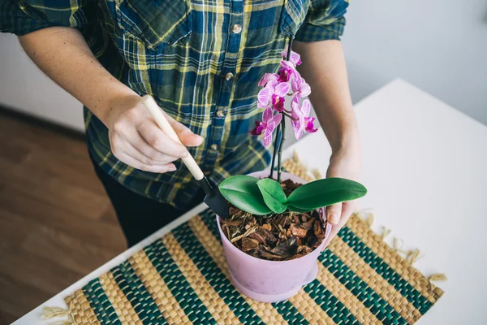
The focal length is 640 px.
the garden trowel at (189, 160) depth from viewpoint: 691 mm.
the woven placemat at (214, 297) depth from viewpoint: 807 mm.
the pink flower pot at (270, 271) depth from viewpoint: 735 mm.
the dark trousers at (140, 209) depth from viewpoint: 1002 mm.
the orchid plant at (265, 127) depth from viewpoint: 686 mm.
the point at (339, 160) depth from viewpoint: 822 mm.
